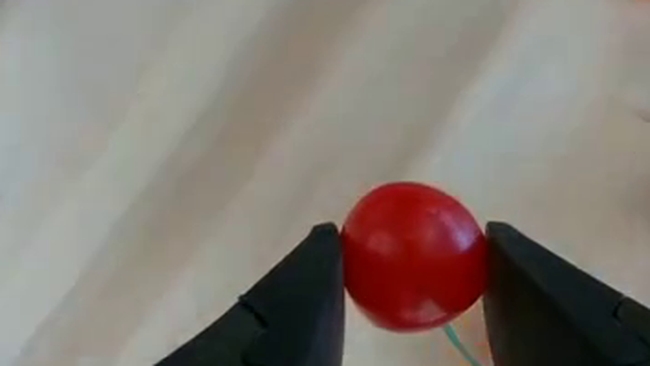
Looking at this photo, what's the depth of the thin green stem near (467,357) (cm)? Just the number.

21

Depth reading at the small round red fruit near (411,255) (cm)? Just the number.

9

Measure how far the small round red fruit near (411,255) and point (145,229) are from each other. Measure in cm. Just the number.

13

Estimate how far from the lens point (649,257) is. Measure in cm. Just the number.

21

Checking: how far is point (456,139) from my camera right now (cm)? Just the number.

20

dist the thin green stem near (467,357) to point (335,196) (cm)? Just the number.

7

